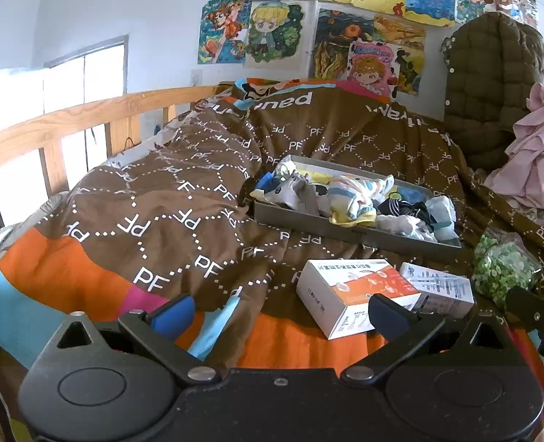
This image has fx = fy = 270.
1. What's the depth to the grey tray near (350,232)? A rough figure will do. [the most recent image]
400 millimeters.
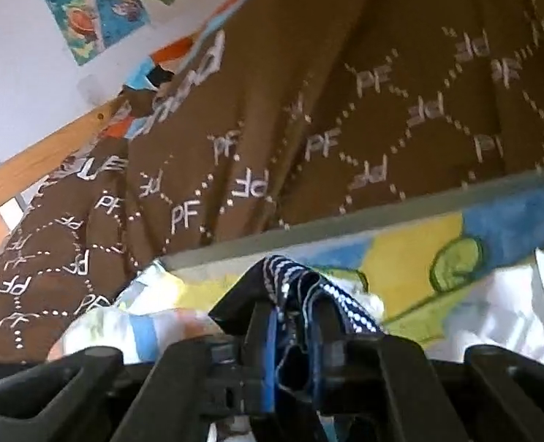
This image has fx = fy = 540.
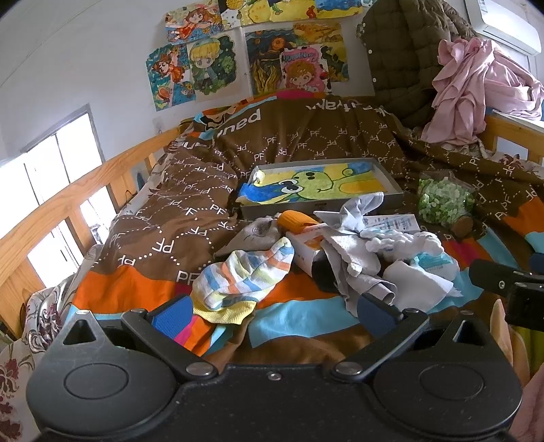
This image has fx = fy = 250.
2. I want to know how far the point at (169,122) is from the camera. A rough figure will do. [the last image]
1262 millimeters.
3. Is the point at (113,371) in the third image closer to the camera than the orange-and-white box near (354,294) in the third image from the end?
Yes.
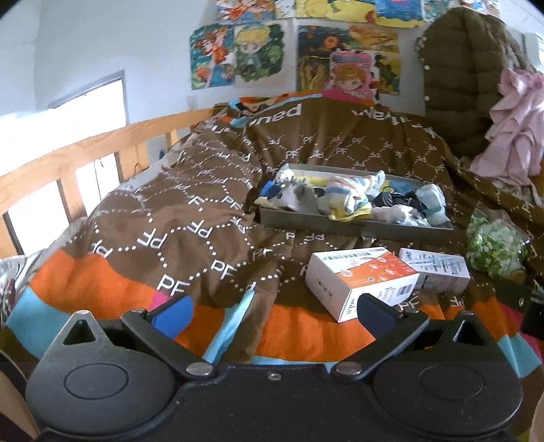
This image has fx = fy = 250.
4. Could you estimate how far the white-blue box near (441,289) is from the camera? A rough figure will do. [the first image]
299 millimeters.
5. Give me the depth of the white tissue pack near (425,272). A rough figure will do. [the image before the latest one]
276 millimeters.
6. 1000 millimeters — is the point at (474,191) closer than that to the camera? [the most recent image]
Yes.
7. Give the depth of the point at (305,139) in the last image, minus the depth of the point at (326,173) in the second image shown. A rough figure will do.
246 millimeters.
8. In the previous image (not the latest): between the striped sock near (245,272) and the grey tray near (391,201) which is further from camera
The grey tray.
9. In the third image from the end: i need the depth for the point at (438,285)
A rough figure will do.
314 millimeters.
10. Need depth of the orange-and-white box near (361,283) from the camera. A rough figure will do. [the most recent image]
252 millimeters.
